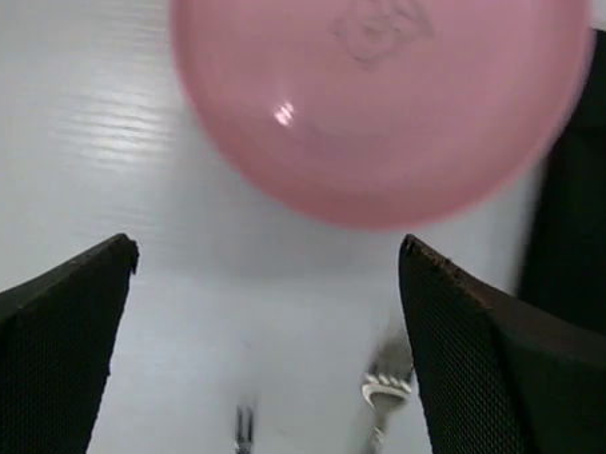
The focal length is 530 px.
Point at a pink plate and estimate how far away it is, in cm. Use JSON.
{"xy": [382, 36], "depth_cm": 26.5}
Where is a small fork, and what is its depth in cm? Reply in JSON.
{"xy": [246, 413], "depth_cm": 29.4}
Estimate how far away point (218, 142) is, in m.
0.251
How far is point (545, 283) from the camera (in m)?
0.286
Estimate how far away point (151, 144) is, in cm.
26.8
